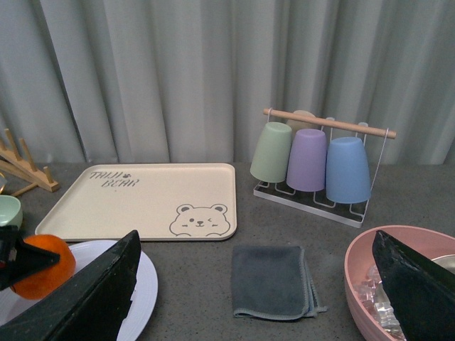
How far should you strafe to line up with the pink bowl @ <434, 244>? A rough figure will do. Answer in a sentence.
The side-to-side move that centers the gripper on the pink bowl is 28 centimetres to the right.
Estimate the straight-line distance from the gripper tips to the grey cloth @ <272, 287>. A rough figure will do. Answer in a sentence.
The gap between the jaw tips and the grey cloth @ <272, 287> is about 36 centimetres.
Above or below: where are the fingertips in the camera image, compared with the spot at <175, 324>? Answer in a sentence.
The fingertips appear above the spot at <175, 324> in the camera image.
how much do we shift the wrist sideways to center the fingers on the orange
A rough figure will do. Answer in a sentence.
The left/right displacement of the orange relative to the tool tip is 25 centimetres to the left.
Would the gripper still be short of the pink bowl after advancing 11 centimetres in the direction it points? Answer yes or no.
Yes.
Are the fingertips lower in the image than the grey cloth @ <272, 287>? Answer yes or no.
No.
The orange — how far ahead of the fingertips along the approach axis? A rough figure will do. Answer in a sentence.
The gripper's remaining advance to be level with the orange is 16 centimetres.
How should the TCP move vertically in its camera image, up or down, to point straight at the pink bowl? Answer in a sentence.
In image space, the end effector points at the pink bowl after moving down.
